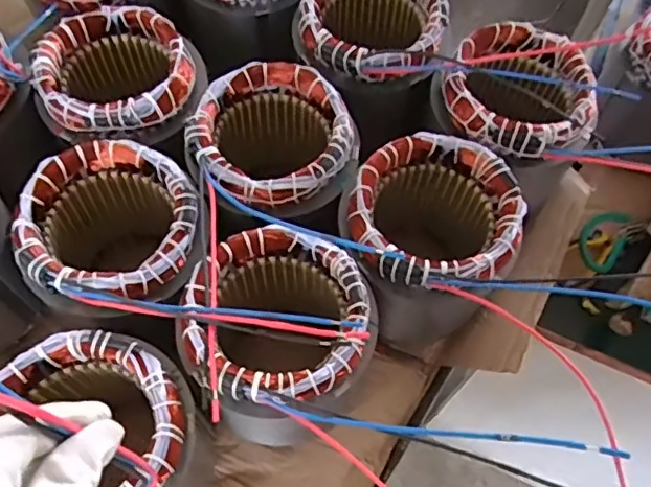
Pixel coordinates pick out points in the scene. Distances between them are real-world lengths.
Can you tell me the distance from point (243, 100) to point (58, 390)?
0.305m

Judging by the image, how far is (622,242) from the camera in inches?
29.07

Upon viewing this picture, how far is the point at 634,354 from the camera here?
2.437 feet

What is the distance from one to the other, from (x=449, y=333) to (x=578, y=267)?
0.727ft

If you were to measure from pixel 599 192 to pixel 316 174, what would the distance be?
434 millimetres

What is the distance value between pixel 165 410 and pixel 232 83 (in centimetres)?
29.9

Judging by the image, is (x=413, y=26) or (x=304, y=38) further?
(x=413, y=26)

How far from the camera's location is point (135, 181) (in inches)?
20.96

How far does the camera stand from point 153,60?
24.15 inches

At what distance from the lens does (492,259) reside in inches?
18.37

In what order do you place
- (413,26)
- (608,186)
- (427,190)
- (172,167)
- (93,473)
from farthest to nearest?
(608,186) > (413,26) > (427,190) > (172,167) > (93,473)

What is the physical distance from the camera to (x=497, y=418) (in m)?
1.081

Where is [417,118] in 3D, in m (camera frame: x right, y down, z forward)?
(0.089, -0.121, 0.593)

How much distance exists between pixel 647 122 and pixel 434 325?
0.409 m

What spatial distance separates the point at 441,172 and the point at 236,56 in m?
0.290

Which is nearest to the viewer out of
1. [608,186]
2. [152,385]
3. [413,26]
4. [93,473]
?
[93,473]

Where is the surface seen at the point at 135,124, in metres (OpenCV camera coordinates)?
(-0.167, -0.104, 0.536)

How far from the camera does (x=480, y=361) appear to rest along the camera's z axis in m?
0.576

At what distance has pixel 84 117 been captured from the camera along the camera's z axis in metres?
0.528

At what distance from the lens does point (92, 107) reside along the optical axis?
20.73 inches

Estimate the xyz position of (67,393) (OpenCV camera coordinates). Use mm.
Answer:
(-196, 114, 452)

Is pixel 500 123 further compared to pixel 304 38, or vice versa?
pixel 304 38

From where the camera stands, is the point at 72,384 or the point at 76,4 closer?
the point at 72,384
